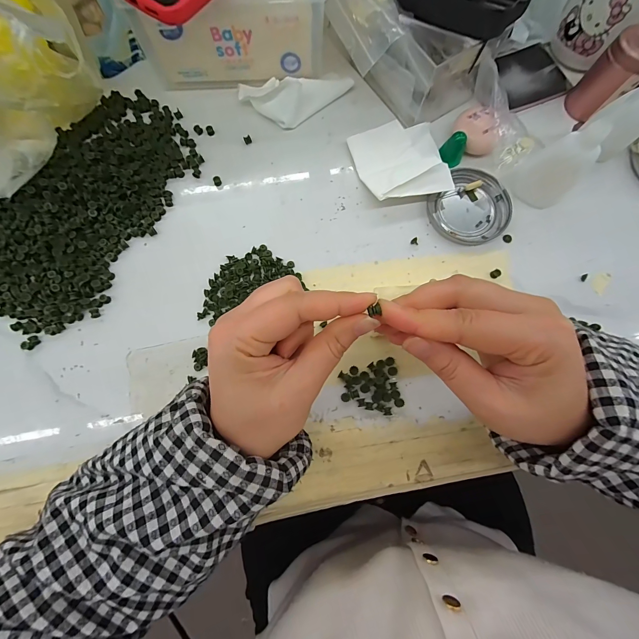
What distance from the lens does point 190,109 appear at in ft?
1.066

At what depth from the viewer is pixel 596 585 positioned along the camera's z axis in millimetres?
196

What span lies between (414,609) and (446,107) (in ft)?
1.435

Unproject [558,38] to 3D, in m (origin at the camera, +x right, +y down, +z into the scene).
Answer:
(0.262, -0.309, 0.337)

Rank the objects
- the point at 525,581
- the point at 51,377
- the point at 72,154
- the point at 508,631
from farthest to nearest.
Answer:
the point at 72,154, the point at 51,377, the point at 525,581, the point at 508,631

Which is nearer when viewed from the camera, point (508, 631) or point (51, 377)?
point (508, 631)

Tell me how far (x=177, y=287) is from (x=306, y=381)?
18.3cm

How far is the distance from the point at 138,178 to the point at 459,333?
12.55 inches

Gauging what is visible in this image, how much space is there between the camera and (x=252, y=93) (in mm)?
313

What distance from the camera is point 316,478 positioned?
0.252 meters

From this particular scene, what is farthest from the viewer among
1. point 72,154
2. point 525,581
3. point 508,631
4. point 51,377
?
point 72,154

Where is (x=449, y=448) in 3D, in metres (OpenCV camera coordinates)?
(0.109, 0.107, 0.255)

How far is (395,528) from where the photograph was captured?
31.8 centimetres

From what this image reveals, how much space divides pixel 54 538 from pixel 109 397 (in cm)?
10.9

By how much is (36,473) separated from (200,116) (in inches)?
14.31

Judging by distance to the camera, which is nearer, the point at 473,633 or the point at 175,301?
the point at 473,633

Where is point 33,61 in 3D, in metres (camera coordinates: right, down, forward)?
(-0.147, -0.133, 0.158)

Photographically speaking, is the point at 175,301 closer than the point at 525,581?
No

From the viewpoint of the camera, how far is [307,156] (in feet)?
1.039

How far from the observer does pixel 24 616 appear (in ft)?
0.527

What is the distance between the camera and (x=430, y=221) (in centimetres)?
30.2

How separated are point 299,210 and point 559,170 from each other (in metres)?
0.235

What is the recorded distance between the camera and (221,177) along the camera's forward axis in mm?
309
